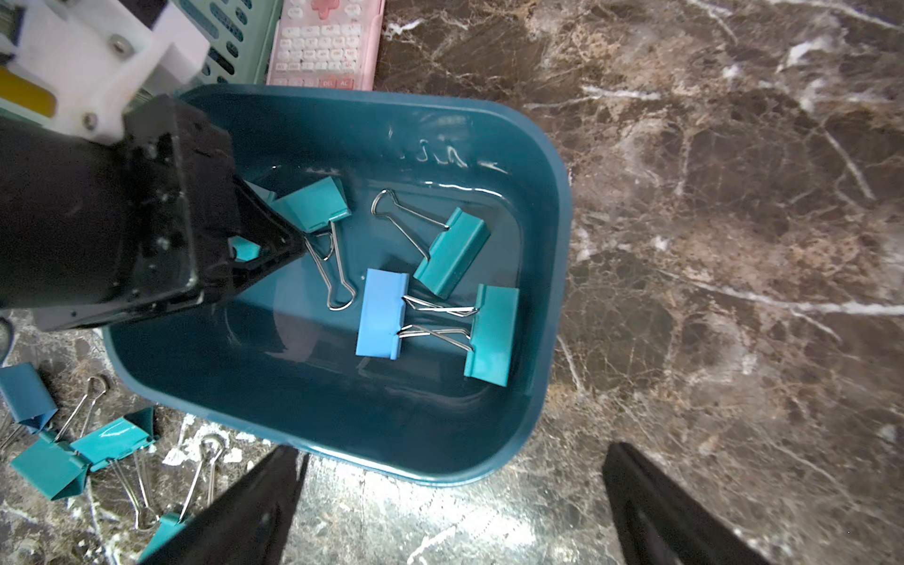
(1) What's the forward offset of the pink calculator at (325,44) from the fingertips along the tool axis? Roughly is fine.
Solution: 21 centimetres more.
(2) For alignment with the pink calculator at (325,44), what lateral step should the arm take? Roughly is fine.
Solution: 9 centimetres to the left to line up with the pink calculator at (325,44).
(3) Determine, in the wrist camera frame, whether the TCP must shift up or down to point straight at the pink calculator at (325,44).
Solution: The answer is up.
